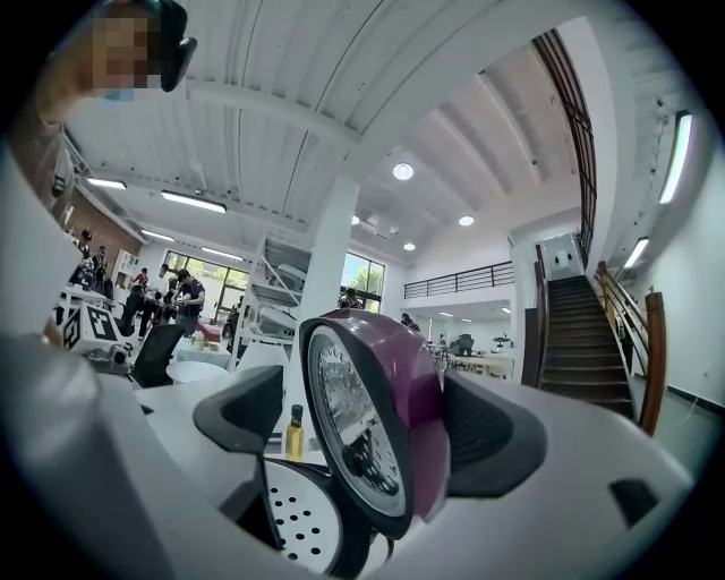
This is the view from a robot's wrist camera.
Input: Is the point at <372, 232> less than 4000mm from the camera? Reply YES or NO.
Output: NO
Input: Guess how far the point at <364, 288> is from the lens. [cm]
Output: 794cm
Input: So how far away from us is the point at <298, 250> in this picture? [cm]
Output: 159cm
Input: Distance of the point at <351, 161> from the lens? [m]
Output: 1.43m
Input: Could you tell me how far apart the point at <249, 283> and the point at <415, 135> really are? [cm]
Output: 560cm
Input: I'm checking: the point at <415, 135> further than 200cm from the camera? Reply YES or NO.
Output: YES
